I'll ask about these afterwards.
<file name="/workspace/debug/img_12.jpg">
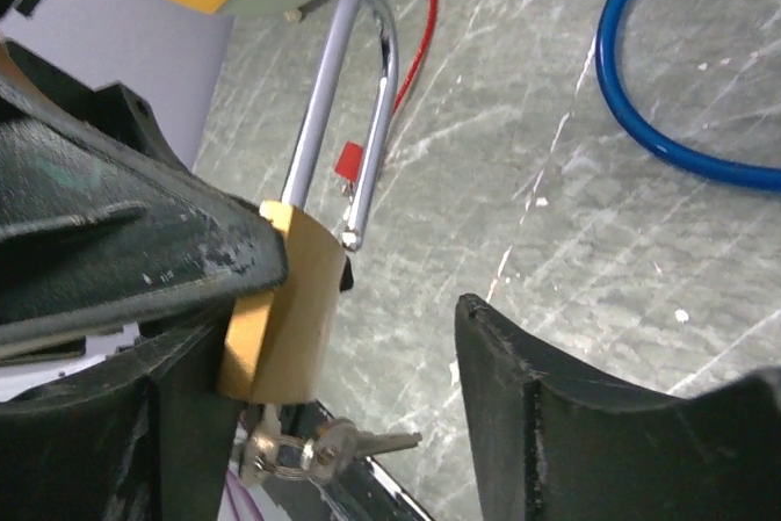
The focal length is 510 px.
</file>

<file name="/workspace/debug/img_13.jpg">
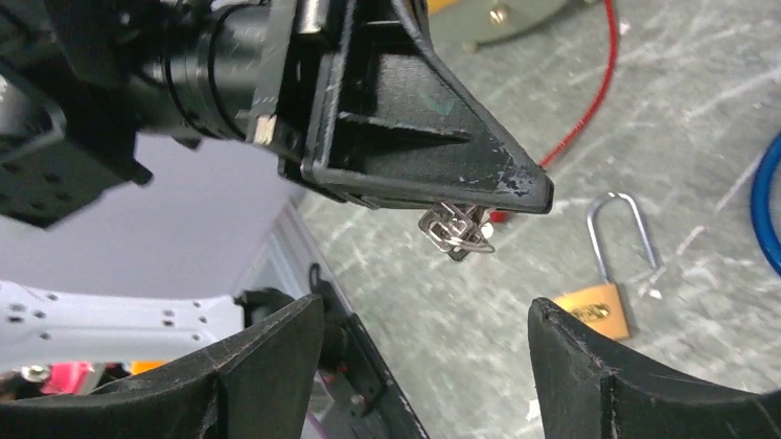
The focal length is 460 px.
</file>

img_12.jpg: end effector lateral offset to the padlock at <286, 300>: 1.5 cm to the left.
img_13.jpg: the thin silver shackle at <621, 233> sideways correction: 15.7 cm to the right.
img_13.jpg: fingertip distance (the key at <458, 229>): 3.8 cm.
